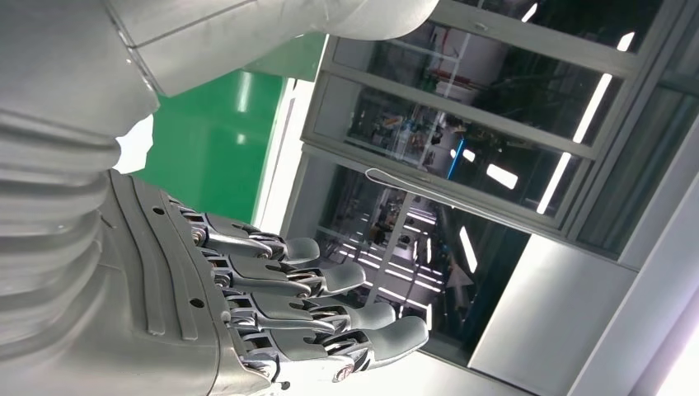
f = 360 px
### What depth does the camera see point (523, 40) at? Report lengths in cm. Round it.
257 centimeters

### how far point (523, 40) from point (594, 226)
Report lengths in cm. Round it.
144 centimeters

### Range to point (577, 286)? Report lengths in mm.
2582 millimeters

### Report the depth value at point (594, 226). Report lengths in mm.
2533 millimeters

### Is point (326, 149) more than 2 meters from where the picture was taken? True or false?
true

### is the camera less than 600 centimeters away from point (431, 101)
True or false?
true

